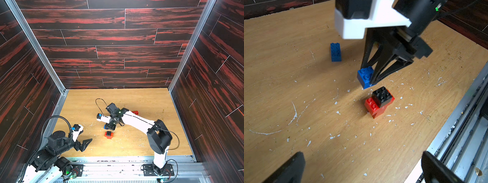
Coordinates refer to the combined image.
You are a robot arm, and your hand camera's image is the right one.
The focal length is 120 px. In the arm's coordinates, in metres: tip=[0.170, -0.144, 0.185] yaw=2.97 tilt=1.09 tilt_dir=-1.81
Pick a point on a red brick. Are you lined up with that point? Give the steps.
Red brick: at (370, 106)
Going straight down, the gripper lands at: (348, 170)
Offset right in the picture ≈ 0.040 m
Offset up in the picture ≈ 0.107 m
Picture right, in the arm's axes = (cos(yaw), sin(yaw)) = (cos(2.97), sin(2.97)) = (-0.985, 0.171)
Picture up, in the arm's axes = (-sin(yaw), cos(yaw)) = (-0.171, -0.985)
Move = offset right × picture right + offset up × picture up = 0.040 × (-0.985, 0.171) + 0.107 × (-0.171, -0.985) = (-0.058, -0.099) m
Target = tip + move = (0.170, -0.144) + (-0.058, -0.099) = (0.112, -0.243) m
Distance to move = √((-0.058)² + (-0.099)²) = 0.115 m
Lined up (within 0.02 m)? 0.115 ≥ 0.02, so no
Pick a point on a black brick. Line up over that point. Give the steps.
Black brick: at (382, 95)
Going straight down, the gripper lands at: (348, 170)
Offset right in the picture ≈ 0.061 m
Offset up in the picture ≈ 0.119 m
Picture right, in the arm's axes = (cos(yaw), sin(yaw)) = (cos(2.97), sin(2.97)) = (-0.985, 0.171)
Picture up, in the arm's axes = (-sin(yaw), cos(yaw)) = (-0.171, -0.985)
Move = offset right × picture right + offset up × picture up = 0.061 × (-0.985, 0.171) + 0.119 × (-0.171, -0.985) = (-0.080, -0.107) m
Target = tip + move = (0.170, -0.144) + (-0.080, -0.107) = (0.090, -0.251) m
Distance to move = √((-0.080)² + (-0.107)²) = 0.134 m
Lined up already (within 0.02 m)? 0.134 ≥ 0.02, so no
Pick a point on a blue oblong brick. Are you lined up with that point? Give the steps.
Blue oblong brick: at (335, 52)
Going straight down, the gripper lands at: (348, 170)
Offset right in the picture ≈ -0.057 m
Offset up in the picture ≈ 0.299 m
Picture right, in the arm's axes = (cos(yaw), sin(yaw)) = (cos(2.97), sin(2.97)) = (-0.985, 0.171)
Picture up, in the arm's axes = (-sin(yaw), cos(yaw)) = (-0.171, -0.985)
Move = offset right × picture right + offset up × picture up = -0.057 × (-0.985, 0.171) + 0.299 × (-0.171, -0.985) = (0.005, -0.304) m
Target = tip + move = (0.170, -0.144) + (0.005, -0.304) = (0.175, -0.448) m
Distance to move = √(0.005² + (-0.304)²) = 0.304 m
Lined up (within 0.02 m)? 0.304 ≥ 0.02, so no
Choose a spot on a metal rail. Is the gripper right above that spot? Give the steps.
Metal rail: at (481, 129)
Going straight down, the gripper lands at: (348, 170)
Offset right in the picture ≈ 0.362 m
Offset up in the picture ≈ 0.091 m
Picture right, in the arm's axes = (cos(yaw), sin(yaw)) = (cos(2.97), sin(2.97)) = (-0.985, 0.171)
Picture up, in the arm's axes = (-sin(yaw), cos(yaw)) = (-0.171, -0.985)
Move = offset right × picture right + offset up × picture up = 0.362 × (-0.985, 0.171) + 0.091 × (-0.171, -0.985) = (-0.372, -0.028) m
Target = tip + move = (0.170, -0.144) + (-0.372, -0.028) = (-0.202, -0.172) m
Distance to move = √((-0.372)² + (-0.028)²) = 0.373 m
Lined up (within 0.02 m)? 0.373 ≥ 0.02, so no
